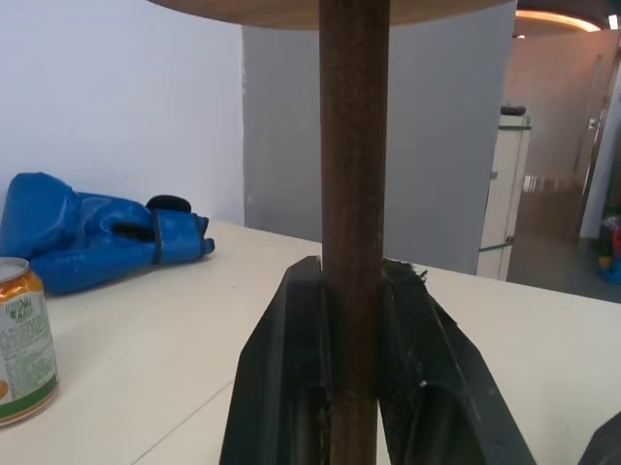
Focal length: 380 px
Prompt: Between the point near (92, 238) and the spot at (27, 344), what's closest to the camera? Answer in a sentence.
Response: Looking at the point near (92, 238) and the spot at (27, 344), what sits nearer the lens is the spot at (27, 344).

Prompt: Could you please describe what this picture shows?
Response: A dark gripper holds an upright brown wooden rod above a pale tabletop, with a shiny blue padded item and a drink can to the left and a doorway in the background.

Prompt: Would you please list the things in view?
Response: Wooden rod, gripper fingers, can, blue padded item, table, grey panel, white cabinet.

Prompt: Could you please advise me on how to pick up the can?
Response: Grip it gently around its sides and keep it upright, so it isn't dented or spilled.

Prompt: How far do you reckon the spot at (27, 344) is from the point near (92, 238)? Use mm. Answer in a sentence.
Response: The spot at (27, 344) and the point near (92, 238) sit about 249mm from each other.

